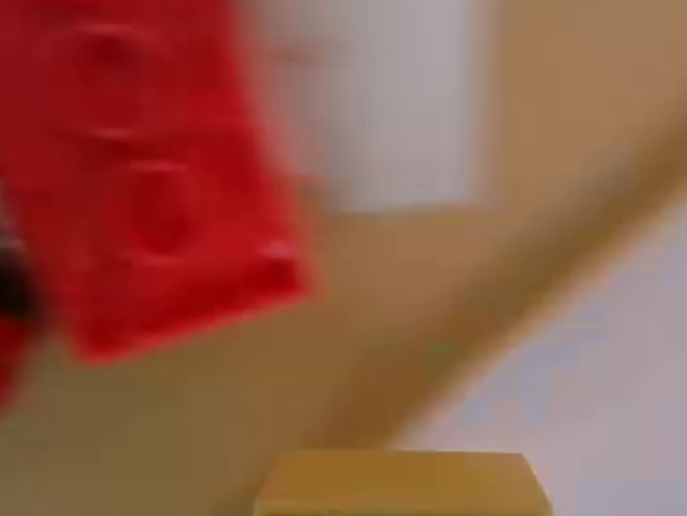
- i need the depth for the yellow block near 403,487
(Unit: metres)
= 0.078
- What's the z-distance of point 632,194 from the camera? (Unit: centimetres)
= 11.5
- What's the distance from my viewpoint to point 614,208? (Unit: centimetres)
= 11.5
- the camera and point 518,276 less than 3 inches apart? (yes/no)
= no
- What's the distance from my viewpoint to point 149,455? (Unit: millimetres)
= 106
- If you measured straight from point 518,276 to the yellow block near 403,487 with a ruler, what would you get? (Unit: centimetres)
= 4.9
